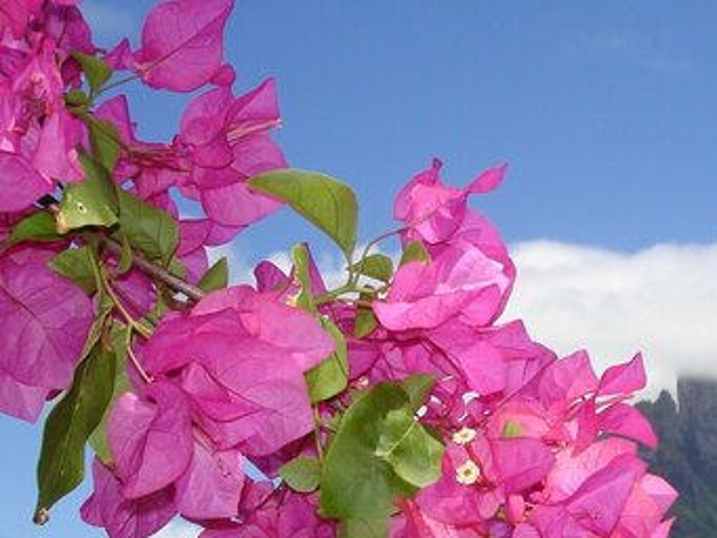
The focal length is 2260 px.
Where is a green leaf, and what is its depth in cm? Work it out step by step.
Position in the image: (72, 429)
Endpoints: (36, 522), (106, 347)
Size in the image = sqrt((106 - 36)**2 + (522 - 347)**2) = 188 px
Actual size ~ 5.1 cm
Depth = focal length * actual size / size in the image = 2260 * 5.1 / 188 = 61.3 cm
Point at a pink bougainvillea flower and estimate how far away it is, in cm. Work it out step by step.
Position in the image: (242, 366)
Endpoints: (175, 314), (312, 427)
Size in the image = sqrt((312 - 175)**2 + (427 - 314)**2) = 178 px
Actual size ~ 4.8 cm
Depth = focal length * actual size / size in the image = 2260 * 4.8 / 178 = 60.9 cm
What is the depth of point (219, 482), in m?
0.609
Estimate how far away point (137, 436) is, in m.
0.609
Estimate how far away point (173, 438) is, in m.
0.607
